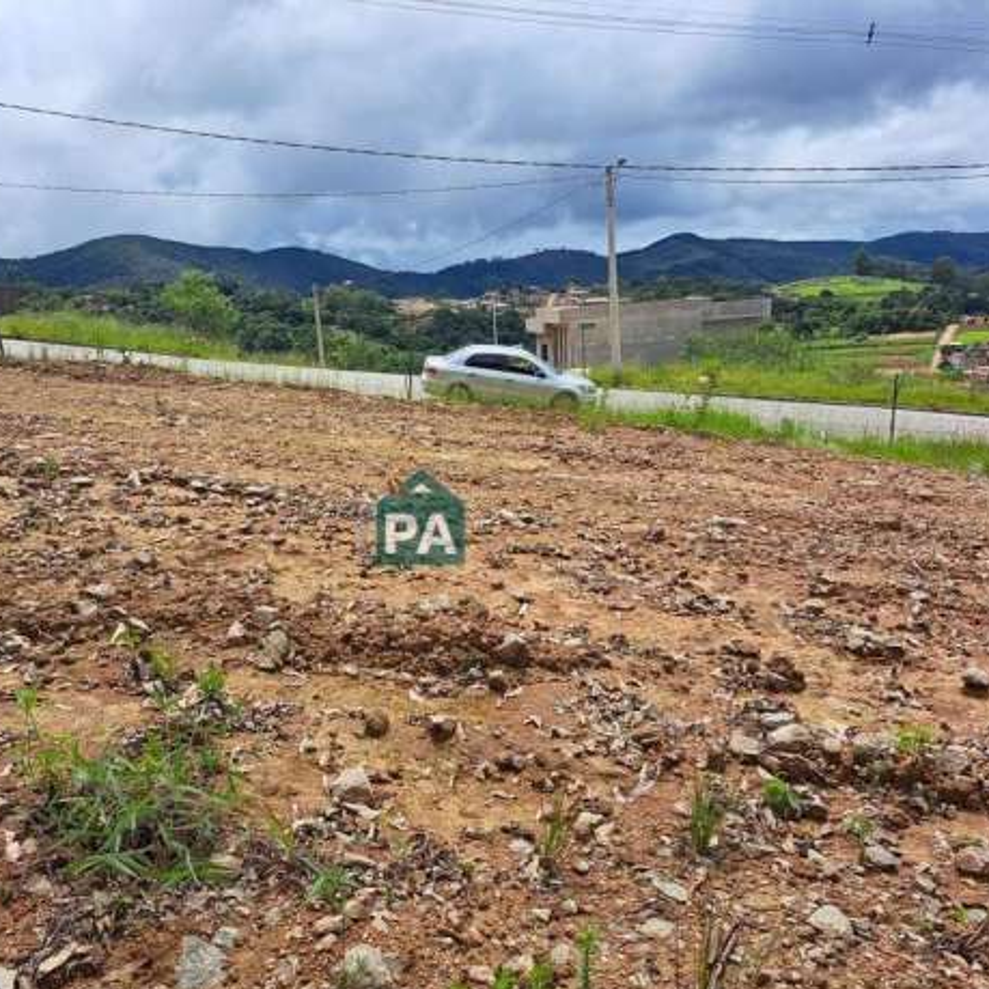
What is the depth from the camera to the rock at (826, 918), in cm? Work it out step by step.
Opposite edges: (812, 911), (852, 932)
Physical size across the line of sight ~ 11.3 cm
Apparent size = sqrt((852 - 812)**2 + (932 - 911)**2) = 45 px
Focal length ~ 850 px
Distance = focal length * physical size / apparent size = 850 * 11.3 / 45 = 213.4 cm
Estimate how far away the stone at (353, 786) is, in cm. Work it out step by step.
Opposite edges: (328, 785), (372, 785)
Physical size across the line of sight ~ 13.1 cm
Apparent size = 372 - 328 = 44 px
Distance = focal length * physical size / apparent size = 850 * 13.1 / 44 = 253.1 cm
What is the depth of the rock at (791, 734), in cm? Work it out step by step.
Opposite edges: (766, 742), (809, 730)
Physical size across the line of sight ~ 15.2 cm
Apparent size = sqrt((809 - 766)**2 + (742 - 730)**2) = 45 px
Distance = focal length * physical size / apparent size = 850 * 15.2 / 45 = 287.1 cm
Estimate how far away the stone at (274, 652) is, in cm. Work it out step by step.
Opposite edges: (274, 629), (274, 671)
Physical size across the line of sight ~ 16.0 cm
Apparent size = 671 - 629 = 42 px
Distance = focal length * physical size / apparent size = 850 * 16.0 / 42 = 323.8 cm
